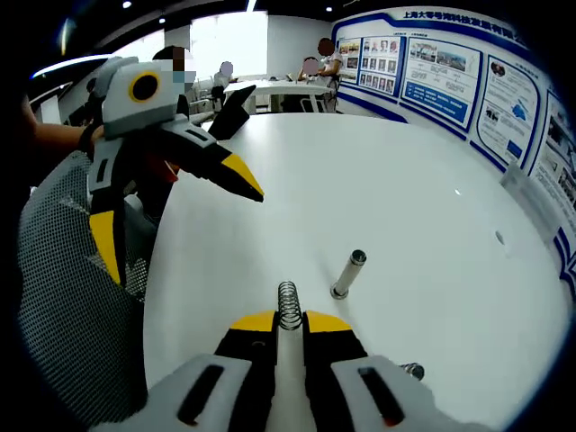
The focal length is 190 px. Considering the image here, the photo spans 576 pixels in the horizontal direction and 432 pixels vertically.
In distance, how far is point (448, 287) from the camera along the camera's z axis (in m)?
0.157

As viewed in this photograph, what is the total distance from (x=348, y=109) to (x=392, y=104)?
1269 mm

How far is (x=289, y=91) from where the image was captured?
1.647m

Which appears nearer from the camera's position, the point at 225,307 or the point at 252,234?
the point at 225,307

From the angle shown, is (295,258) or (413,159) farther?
(413,159)

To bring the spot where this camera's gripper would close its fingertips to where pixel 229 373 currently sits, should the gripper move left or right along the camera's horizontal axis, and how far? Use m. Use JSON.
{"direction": "left", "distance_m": 0.025}

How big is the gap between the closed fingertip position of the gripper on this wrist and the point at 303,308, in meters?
0.029

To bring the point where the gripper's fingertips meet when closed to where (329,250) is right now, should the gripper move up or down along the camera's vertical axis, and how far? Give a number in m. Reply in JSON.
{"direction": "up", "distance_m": 0.031}

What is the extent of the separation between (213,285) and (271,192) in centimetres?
15.1

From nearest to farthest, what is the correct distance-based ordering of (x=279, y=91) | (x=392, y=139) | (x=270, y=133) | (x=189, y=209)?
1. (x=189, y=209)
2. (x=270, y=133)
3. (x=392, y=139)
4. (x=279, y=91)

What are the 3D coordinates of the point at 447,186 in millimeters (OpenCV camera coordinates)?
(355, -80, 318)

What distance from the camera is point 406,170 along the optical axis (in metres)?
0.343

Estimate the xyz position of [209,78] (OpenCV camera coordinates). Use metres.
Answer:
(-1.717, -2.988, 2.850)

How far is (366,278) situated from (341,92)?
4278 mm

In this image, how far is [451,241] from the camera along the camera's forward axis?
0.207 m

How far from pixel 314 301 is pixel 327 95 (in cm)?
241.3

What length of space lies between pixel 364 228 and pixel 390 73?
3.089 m

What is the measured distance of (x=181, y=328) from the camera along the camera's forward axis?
0.128 metres

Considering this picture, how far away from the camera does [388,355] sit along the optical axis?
117 mm

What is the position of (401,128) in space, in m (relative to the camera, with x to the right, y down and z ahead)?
(0.460, -0.391, 0.626)

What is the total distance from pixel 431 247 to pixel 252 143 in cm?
39.1

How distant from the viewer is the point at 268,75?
310.1cm

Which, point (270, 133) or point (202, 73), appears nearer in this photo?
point (270, 133)

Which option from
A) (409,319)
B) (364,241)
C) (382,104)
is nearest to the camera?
(409,319)

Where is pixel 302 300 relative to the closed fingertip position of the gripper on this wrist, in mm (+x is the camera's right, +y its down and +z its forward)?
(6, 7, 32)

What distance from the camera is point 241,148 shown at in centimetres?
37.0

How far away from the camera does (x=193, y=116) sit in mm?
1824
